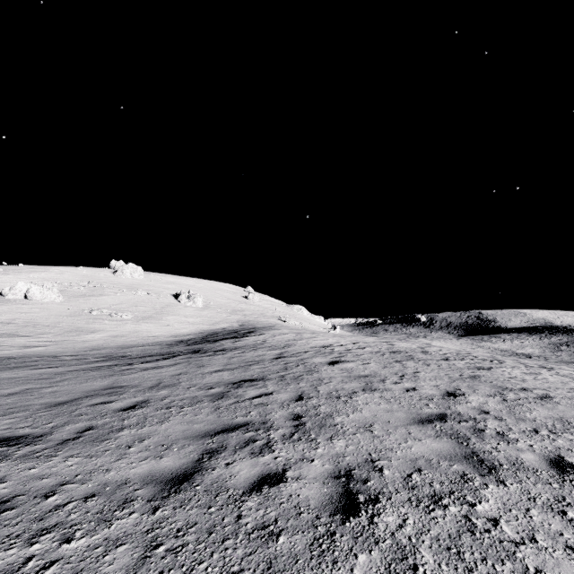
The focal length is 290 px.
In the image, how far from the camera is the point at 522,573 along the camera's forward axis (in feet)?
7.51

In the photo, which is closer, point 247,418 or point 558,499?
point 558,499

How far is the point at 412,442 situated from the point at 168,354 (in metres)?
16.2

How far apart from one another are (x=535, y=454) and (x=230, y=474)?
455 cm

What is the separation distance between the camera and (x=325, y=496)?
3316 millimetres

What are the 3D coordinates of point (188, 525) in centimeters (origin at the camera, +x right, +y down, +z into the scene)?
(-99, 241, 291)

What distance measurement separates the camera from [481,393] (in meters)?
7.91

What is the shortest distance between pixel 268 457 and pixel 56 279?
69.5 meters

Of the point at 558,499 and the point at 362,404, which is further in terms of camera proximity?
the point at 362,404

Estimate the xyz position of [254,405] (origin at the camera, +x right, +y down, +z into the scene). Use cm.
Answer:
(-78, 282, 680)

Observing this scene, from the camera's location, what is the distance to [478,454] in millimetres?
4297

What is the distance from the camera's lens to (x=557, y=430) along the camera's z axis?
5312mm

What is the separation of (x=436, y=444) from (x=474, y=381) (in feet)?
20.1

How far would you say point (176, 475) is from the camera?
3852 mm

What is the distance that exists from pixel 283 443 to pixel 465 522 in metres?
2.64

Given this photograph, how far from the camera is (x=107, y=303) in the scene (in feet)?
158

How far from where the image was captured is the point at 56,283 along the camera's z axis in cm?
5288

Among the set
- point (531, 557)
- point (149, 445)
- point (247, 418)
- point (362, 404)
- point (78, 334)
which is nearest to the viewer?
point (531, 557)

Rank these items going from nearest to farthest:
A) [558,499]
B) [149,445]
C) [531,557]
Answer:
1. [531,557]
2. [558,499]
3. [149,445]

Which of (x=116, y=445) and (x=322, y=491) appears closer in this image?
(x=322, y=491)

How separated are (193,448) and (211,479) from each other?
104 cm

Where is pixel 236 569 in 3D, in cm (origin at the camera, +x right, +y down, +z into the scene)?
(-42, 233, 238)

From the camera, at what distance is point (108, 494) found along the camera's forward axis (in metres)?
3.47
